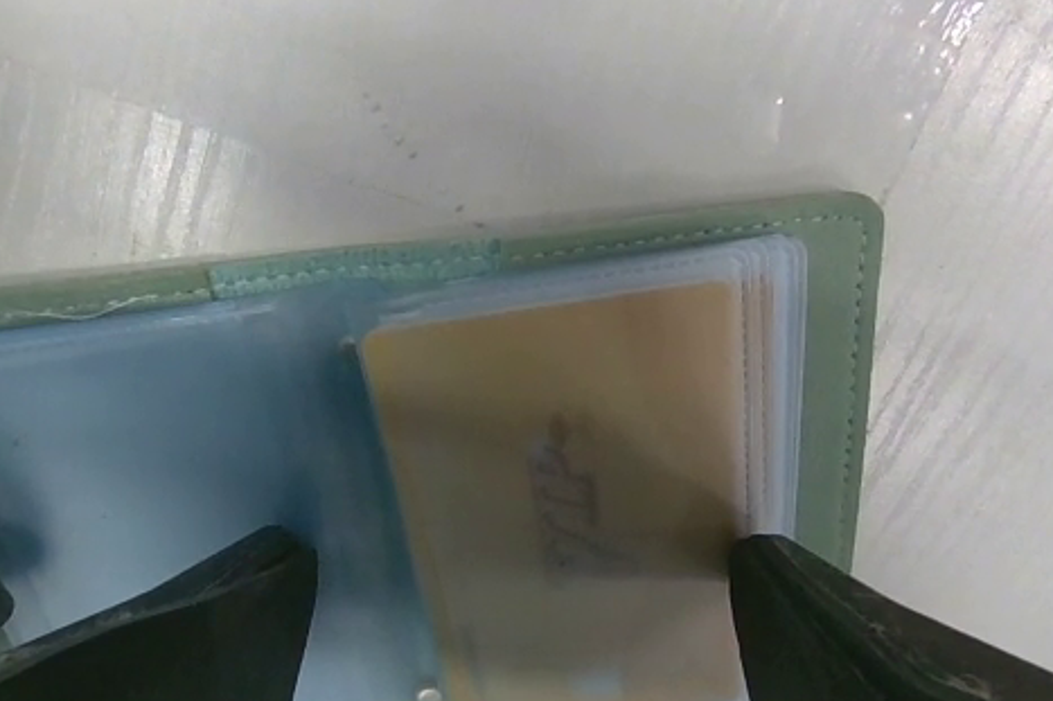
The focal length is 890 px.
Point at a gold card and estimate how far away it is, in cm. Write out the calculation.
Location: (564, 436)
Edges: (409, 539), (744, 494)
Span in the image = sqrt((744 - 409)^2 + (539 - 494)^2) = 338 px
True span ≈ 5.6 cm
Depth = focal length * true span / span in the image = 890 * 5.6 / 338 = 14.7 cm
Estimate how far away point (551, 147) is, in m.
0.129
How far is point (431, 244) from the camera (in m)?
0.134
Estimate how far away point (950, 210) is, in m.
0.138
